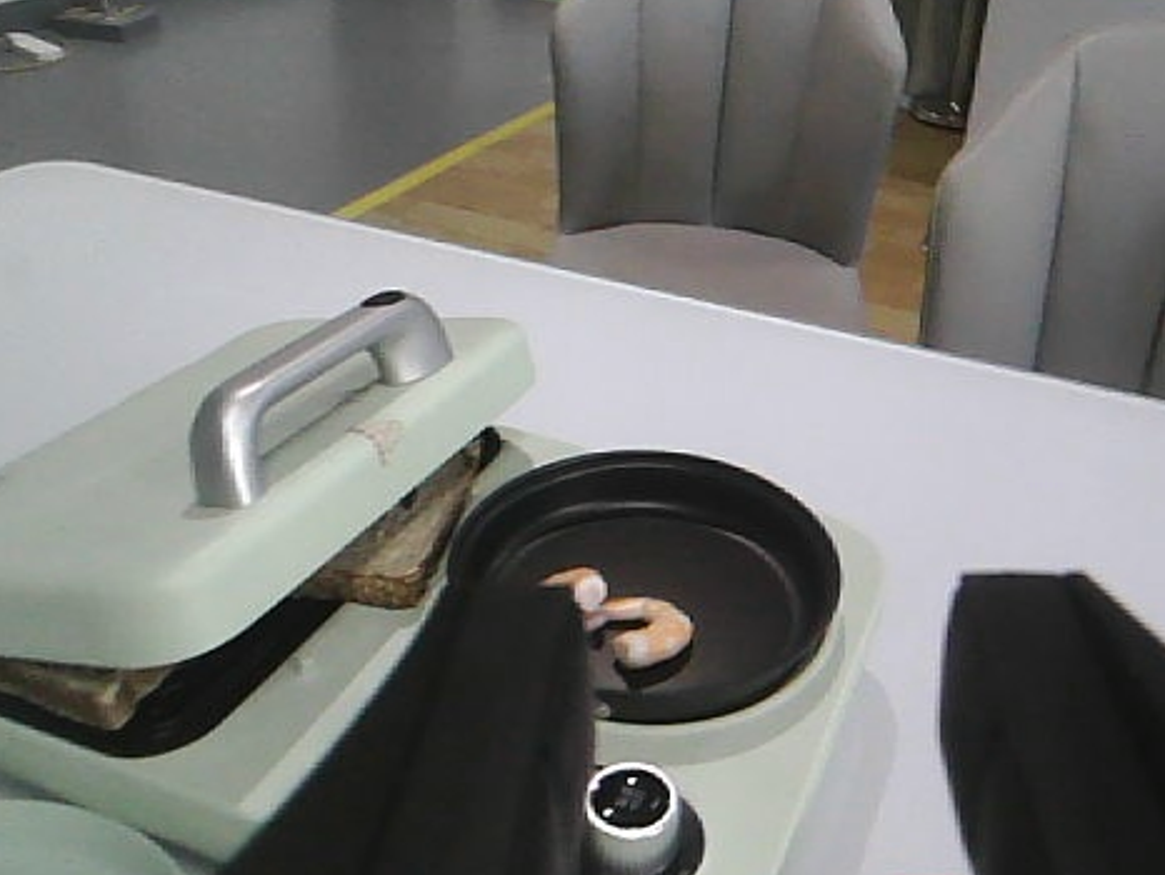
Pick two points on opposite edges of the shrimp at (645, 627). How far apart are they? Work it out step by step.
True span ~ 3.0 cm
Edge pixels: (619, 636), (686, 615)
Span in the image = sqrt((686 - 619)**2 + (636 - 615)**2) = 70 px
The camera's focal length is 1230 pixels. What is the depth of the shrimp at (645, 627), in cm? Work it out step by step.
Depth = focal length * true span / span in the image = 1230 * 3.0 / 70 = 52.7 cm
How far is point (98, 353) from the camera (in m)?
0.790
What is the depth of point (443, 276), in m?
0.932
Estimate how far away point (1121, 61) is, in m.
1.246
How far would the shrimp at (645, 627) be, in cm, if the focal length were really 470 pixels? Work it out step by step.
Depth = focal length * true span / span in the image = 470 * 3.0 / 70 = 20.1 cm
